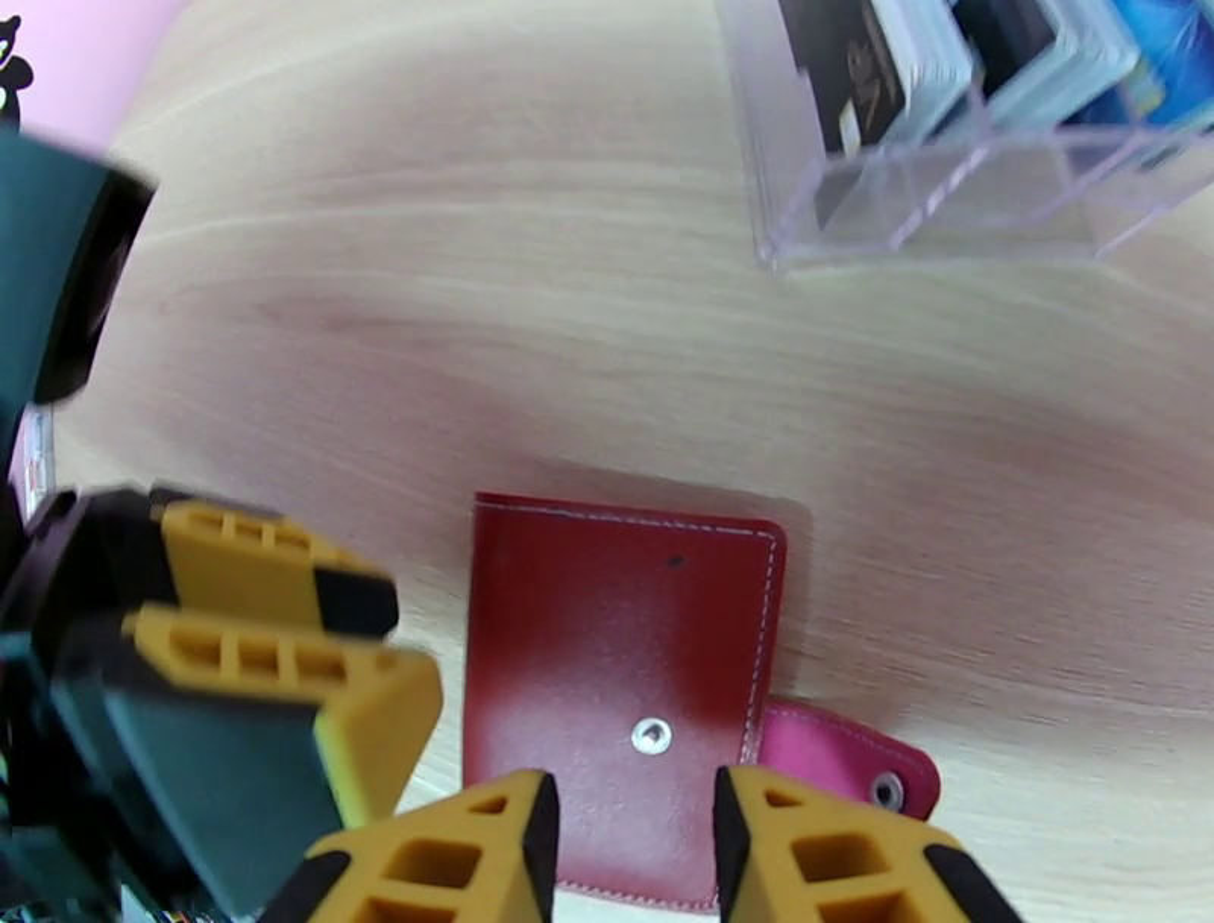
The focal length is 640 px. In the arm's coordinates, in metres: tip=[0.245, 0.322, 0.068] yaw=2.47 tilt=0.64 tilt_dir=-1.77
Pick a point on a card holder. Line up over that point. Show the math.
Card holder: at (622, 655)
Going straight down, the gripper lands at: (710, 710)
Gap right in the image ≈ -0.021 m
Gap up in the image ≈ 0.013 m
Image right, in the arm's axes = (cos(yaw), sin(yaw)) = (cos(2.47), sin(2.47)) = (-0.783, 0.622)
Image up, in the arm's axes = (-sin(yaw), cos(yaw)) = (-0.622, -0.783)
Move = gap right · image right + gap up · image up = -0.021 · (-0.783, 0.622) + 0.013 · (-0.622, -0.783) = (0.008, -0.023) m
New position = tip + move = (0.245, 0.322) + (0.008, -0.023) = (0.253, 0.299) m
Length of the move = √(0.008² + (-0.023)²) = 0.024 m
Already lined up (within 0.02 m)? 0.024 ≥ 0.02, so no
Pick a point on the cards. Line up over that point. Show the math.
Cards: at (987, 55)
Going straight down, the gripper lands at: (710, 710)
Gap right in the image ≈ 0.068 m
Gap up in the image ≈ 0.125 m
Image right, in the arm's axes = (cos(yaw), sin(yaw)) = (cos(2.47), sin(2.47)) = (-0.783, 0.622)
Image up, in the arm's axes = (-sin(yaw), cos(yaw)) = (-0.622, -0.783)
Move = gap right · image right + gap up · image up = 0.068 · (-0.783, 0.622) + 0.125 · (-0.622, -0.783) = (-0.131, -0.056) m
New position = tip + move = (0.245, 0.322) + (-0.131, -0.056) = (0.114, 0.266) m
Length of the move = √((-0.131)² + (-0.056)²) = 0.142 m
Already lined up (within 0.02 m)? 0.142 ≥ 0.02, so no
